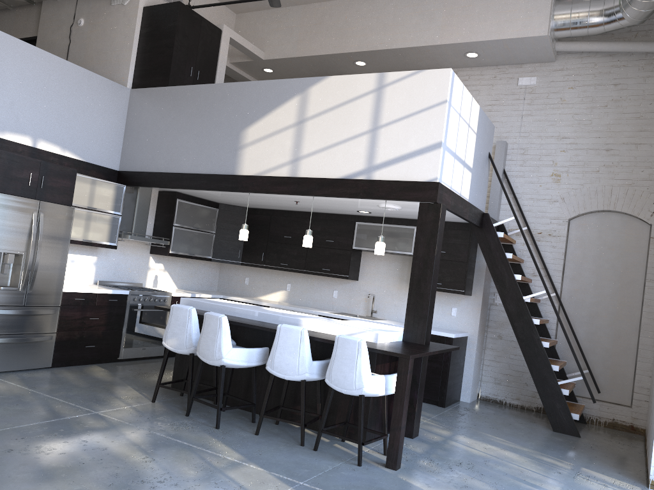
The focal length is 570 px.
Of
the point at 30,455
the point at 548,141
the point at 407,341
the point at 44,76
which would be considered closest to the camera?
the point at 30,455

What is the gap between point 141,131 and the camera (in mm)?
7313

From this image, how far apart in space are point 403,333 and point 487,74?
14.7ft

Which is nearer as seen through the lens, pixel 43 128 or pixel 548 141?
pixel 43 128

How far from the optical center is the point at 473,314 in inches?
290

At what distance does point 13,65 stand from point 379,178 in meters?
4.14

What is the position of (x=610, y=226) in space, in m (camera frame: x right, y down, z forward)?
(3.57, -0.34, 7.11)

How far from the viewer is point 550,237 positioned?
7379 mm

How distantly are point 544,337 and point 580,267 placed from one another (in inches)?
39.8

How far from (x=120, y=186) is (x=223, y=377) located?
3410 millimetres

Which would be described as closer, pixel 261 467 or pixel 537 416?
pixel 261 467

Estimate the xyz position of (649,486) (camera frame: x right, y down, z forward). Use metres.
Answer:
(2.65, 1.91, 4.65)

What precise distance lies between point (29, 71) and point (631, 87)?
23.5ft

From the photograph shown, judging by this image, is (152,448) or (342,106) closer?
(152,448)

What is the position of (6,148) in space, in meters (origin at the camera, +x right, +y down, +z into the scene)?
(-3.45, -1.14, 6.11)

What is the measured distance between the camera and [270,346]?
5368 millimetres

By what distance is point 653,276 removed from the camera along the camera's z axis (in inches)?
267

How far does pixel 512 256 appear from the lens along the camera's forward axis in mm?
6738

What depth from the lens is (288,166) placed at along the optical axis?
20.2 feet

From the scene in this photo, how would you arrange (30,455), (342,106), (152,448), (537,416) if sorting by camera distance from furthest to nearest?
(537,416) → (342,106) → (152,448) → (30,455)

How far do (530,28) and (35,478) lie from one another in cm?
688

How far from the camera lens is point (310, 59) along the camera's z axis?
28.2 ft

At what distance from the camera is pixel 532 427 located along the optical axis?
20.9 feet
